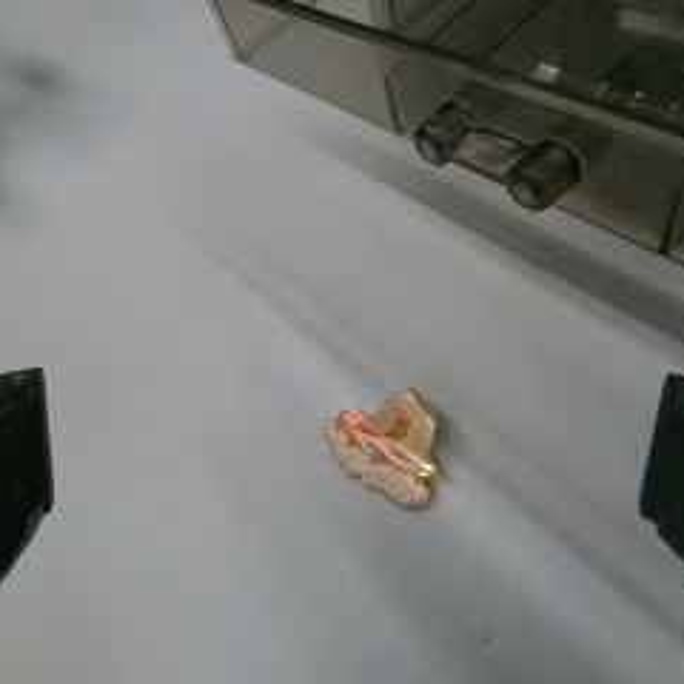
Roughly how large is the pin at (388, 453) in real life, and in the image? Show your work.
Physical size ≈ 2.7 cm
Edges: (377, 415), (404, 505)
Size in the image = √((404 - 377)² + (505 - 415)²) = 94 px
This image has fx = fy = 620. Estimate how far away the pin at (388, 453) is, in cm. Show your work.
Distance from the camera = focal length · physical size / size in the image = 620 · 2.7 / 94 = 17.8 cm
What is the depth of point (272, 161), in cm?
28.4
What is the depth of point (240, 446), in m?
0.21
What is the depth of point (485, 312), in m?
0.20
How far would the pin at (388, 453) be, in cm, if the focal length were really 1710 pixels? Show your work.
Distance from the camera = focal length · physical size / size in the image = 1710 · 2.7 / 94 = 49.1 cm
